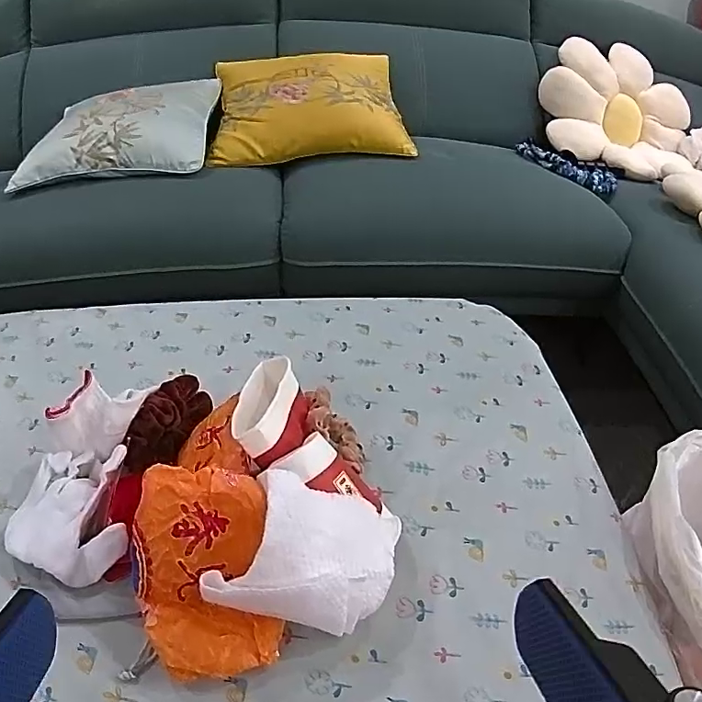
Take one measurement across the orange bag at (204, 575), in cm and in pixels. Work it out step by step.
Actual size ≈ 12.3 cm
Opposite edges: (189, 470), (220, 678)
Apparent size = √((220 - 189)² + (678 - 470)²) = 210 px
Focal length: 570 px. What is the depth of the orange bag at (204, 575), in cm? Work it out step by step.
Depth = focal length · actual size / apparent size = 570 · 12.3 / 210 = 33.4 cm
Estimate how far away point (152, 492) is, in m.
0.320
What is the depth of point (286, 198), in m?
0.996
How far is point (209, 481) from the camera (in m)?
0.323
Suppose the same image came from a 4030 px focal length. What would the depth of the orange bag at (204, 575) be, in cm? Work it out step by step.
Depth = focal length · actual size / apparent size = 4030 · 12.3 / 210 = 236.0 cm
